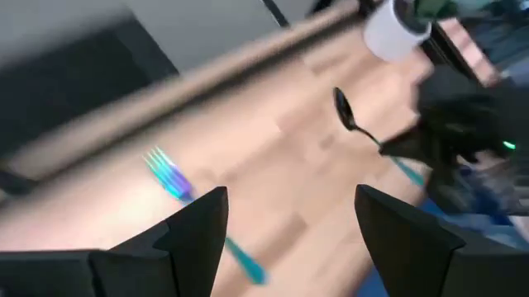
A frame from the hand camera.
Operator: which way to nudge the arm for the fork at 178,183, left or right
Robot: left
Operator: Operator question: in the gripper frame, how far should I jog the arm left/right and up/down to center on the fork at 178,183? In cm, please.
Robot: 12.0 to the left, then 9.5 down
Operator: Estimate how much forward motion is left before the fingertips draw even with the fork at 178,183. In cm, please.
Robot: 20.1
